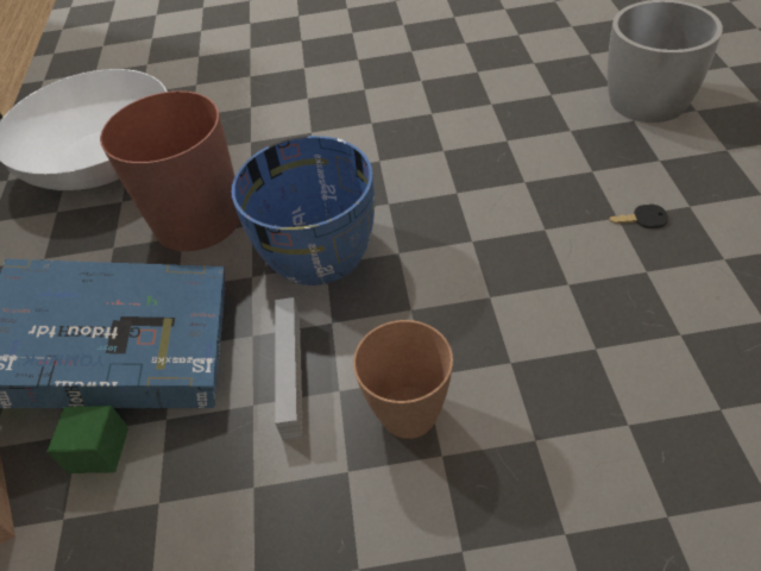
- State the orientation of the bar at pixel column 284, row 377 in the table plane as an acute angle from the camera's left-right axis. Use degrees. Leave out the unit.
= 84
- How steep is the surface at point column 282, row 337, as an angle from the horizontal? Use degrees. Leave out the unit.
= 0
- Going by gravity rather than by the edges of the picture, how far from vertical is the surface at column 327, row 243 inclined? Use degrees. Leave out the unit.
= 3
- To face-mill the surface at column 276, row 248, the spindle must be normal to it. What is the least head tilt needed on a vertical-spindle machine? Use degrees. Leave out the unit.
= 86
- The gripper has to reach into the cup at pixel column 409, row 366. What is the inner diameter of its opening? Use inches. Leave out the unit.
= 2.2
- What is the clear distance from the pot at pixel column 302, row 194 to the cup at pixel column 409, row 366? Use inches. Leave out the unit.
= 3.5
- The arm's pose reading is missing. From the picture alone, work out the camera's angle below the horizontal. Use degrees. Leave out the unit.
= 49
